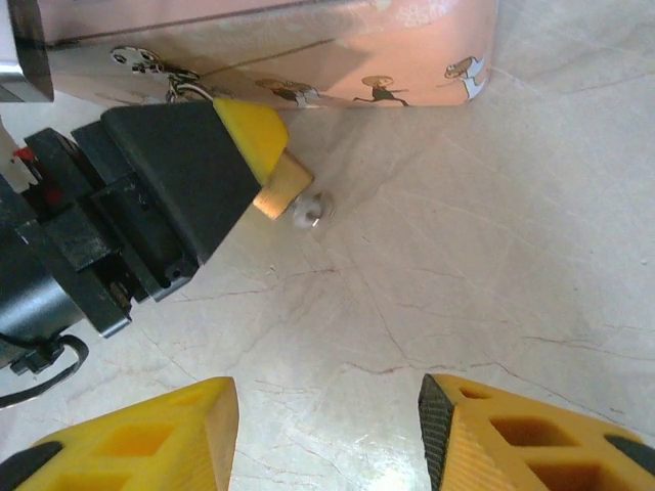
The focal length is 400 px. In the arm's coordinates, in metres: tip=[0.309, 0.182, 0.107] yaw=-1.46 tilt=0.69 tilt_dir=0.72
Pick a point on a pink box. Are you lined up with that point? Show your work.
Pink box: pixel (394, 53)
Going straight down, the gripper lands at: (420, 341)
Gap right in the image ~ 0.009 m (measured parallel to the ground, though from here the point appears left of the landing spot)
Gap up in the image ~ 0.099 m
Image right, in the arm's axes = (cos(yaw), sin(yaw)) = (cos(-1.46), sin(-1.46)) = (0.111, -0.994)
Image up, in the arm's axes = (-sin(yaw), cos(yaw)) = (0.994, 0.111)
Move = gap right * image right + gap up * image up = 0.009 * (0.111, -0.994) + 0.099 * (0.994, 0.111) = (0.099, 0.002) m
Target = tip + move = (0.309, 0.182) + (0.099, 0.002) = (0.408, 0.184) m
Length of the move = sqrt(0.099**2 + 0.002**2) = 0.099 m
Lined up (within 0.02 m)? 0.099 >= 0.02, so no
